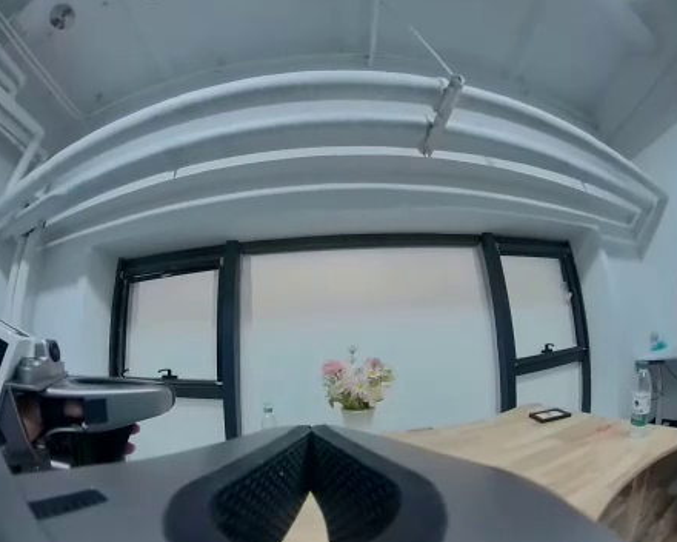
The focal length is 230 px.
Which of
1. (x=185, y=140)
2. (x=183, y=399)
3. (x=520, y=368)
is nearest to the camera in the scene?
(x=185, y=140)

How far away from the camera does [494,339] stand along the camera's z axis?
1344 millimetres

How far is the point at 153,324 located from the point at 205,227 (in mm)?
754

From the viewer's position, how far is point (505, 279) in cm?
146.8

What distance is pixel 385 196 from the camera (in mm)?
1230

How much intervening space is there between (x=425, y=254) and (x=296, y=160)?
38.02 inches

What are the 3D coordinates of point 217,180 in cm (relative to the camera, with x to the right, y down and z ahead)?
(-65.0, -52.0, 117.3)

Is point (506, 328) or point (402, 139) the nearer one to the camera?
point (402, 139)

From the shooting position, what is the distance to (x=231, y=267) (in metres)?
1.324

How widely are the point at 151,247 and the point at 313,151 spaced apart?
118.0 centimetres

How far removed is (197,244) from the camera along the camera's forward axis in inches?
53.32

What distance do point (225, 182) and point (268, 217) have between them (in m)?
0.331

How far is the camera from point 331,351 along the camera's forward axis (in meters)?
1.270

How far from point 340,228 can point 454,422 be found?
1373 millimetres

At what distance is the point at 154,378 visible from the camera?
1.116 meters

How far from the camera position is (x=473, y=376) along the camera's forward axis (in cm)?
126.5

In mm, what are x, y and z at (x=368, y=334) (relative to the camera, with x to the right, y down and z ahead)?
(180, 368, 1314)

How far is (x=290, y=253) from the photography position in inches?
57.45

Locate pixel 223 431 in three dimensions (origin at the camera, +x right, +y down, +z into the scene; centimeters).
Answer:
(-64.9, 90.3, 101.8)

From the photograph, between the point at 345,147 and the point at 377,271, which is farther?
the point at 377,271

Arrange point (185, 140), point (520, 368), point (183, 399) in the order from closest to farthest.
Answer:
point (185, 140) < point (183, 399) < point (520, 368)

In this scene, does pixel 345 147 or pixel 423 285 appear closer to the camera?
pixel 345 147

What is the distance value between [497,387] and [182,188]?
2.279 meters
